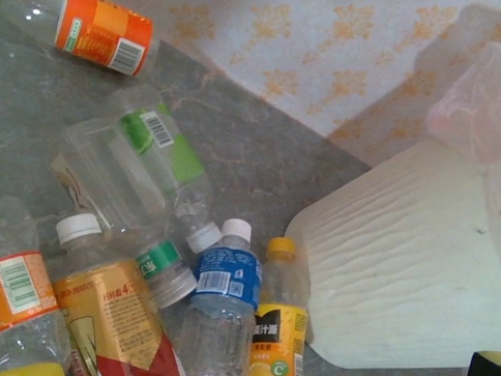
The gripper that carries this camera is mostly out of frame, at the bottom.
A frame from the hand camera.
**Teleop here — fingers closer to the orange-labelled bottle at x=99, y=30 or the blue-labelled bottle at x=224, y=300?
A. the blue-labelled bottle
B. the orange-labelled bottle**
A.

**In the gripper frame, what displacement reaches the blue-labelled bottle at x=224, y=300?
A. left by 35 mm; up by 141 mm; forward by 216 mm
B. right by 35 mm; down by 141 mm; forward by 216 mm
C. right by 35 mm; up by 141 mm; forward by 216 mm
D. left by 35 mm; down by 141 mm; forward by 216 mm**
D.

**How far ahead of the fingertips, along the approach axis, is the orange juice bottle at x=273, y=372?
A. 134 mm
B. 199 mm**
B.

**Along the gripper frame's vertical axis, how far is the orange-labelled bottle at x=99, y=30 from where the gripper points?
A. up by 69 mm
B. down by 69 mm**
A.

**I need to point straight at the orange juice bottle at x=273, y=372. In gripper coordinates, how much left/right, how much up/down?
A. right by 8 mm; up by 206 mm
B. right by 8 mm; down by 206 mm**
B.

